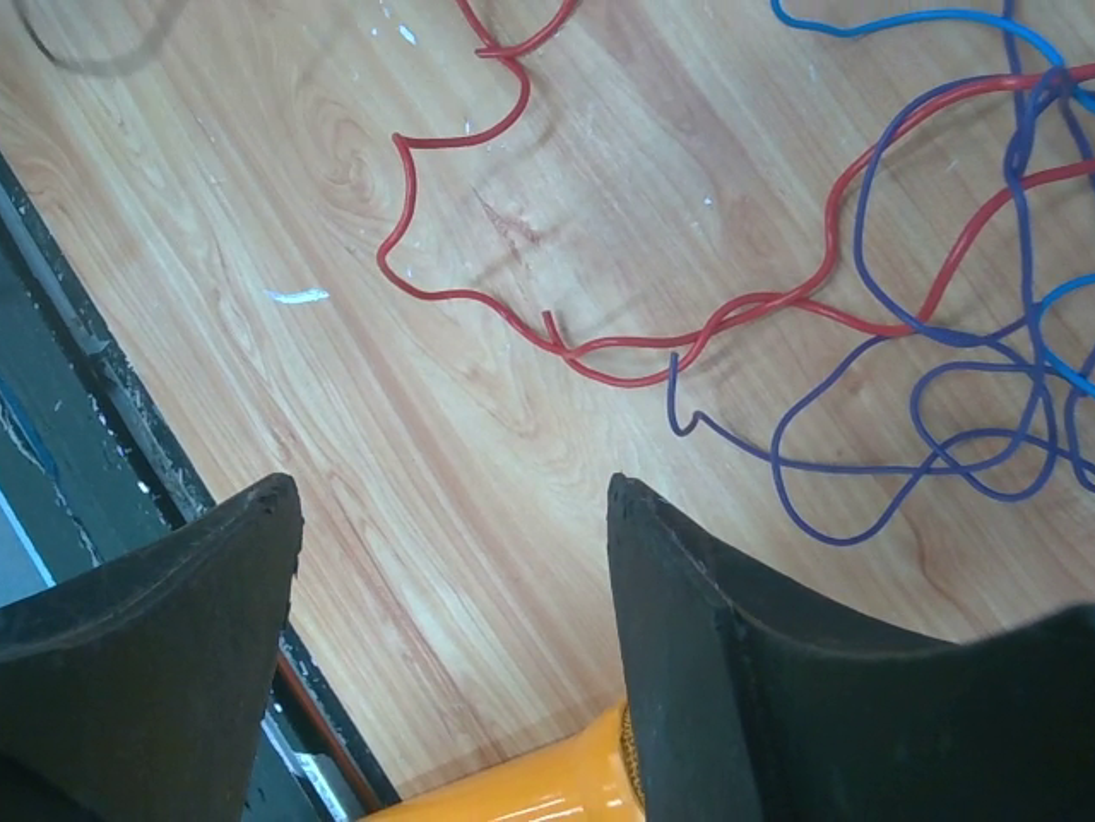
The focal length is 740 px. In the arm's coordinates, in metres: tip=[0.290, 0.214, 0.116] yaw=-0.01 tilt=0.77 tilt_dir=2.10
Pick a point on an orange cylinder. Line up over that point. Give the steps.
Orange cylinder: pixel (563, 783)
Going straight down, the gripper lands at: (604, 392)
Error right in the image ≈ 0.001 m
Error up in the image ≈ -0.125 m
Image right, in the arm's axes = (cos(yaw), sin(yaw)) = (cos(-0.01), sin(-0.01)) = (1.000, -0.010)
Image up, in the arm's axes = (-sin(yaw), cos(yaw)) = (0.010, 1.000)
Move = error right × image right + error up × image up = 0.001 × (1.000, -0.010) + (-0.125) × (0.010, 1.000) = (0.000, -0.125) m
New position = tip + move = (0.290, 0.214) + (0.000, -0.125) = (0.290, 0.089) m
Length of the move = √(0.000² + (-0.125)²) = 0.125 m
Lined up to begin with (within 0.02 m)? 0.125 ≥ 0.02, so no
